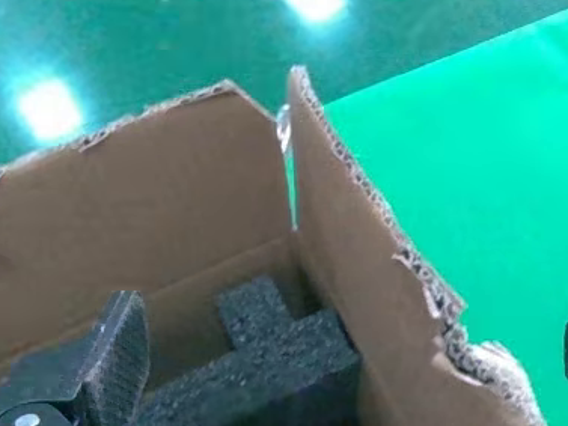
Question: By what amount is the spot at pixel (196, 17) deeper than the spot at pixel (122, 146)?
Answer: 311 millimeters.

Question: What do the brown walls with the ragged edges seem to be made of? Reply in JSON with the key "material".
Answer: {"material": "corrugated cardboard"}

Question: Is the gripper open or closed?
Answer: It looks open.

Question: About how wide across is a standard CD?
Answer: A standard CD is about 12 centimetres across.

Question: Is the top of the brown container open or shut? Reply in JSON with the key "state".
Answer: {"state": "open"}

